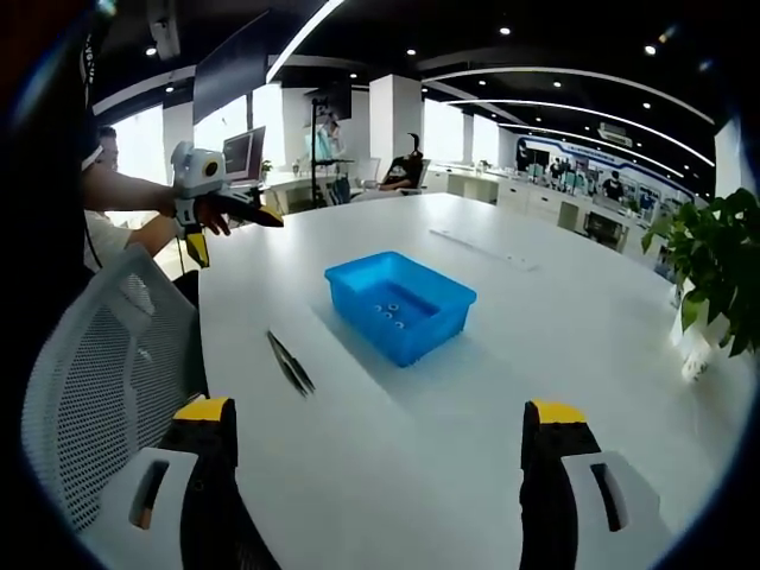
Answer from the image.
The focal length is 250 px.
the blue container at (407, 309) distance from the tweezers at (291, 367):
0.17m
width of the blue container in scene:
0.17m
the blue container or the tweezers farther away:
The blue container
